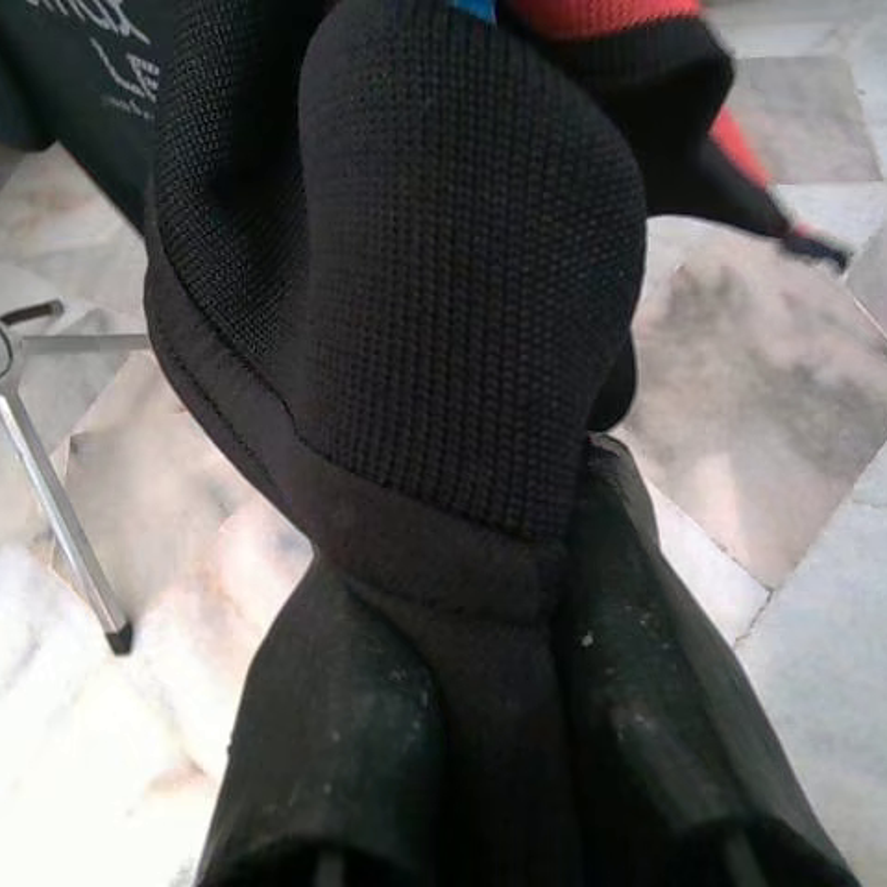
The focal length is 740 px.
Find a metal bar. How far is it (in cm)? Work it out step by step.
Location: (17, 424)
Opposite edges: (1, 392), (126, 651)
Span in the image = √((126 - 1)² + (651 - 392)²) = 288 px
Physical span ≈ 32.2 cm
Distance = focal length × physical span / span in the image = 740 × 32.2 / 288 = 82.7 cm
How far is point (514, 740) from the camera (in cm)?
5.7
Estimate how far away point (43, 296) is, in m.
1.20
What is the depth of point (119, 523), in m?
0.94
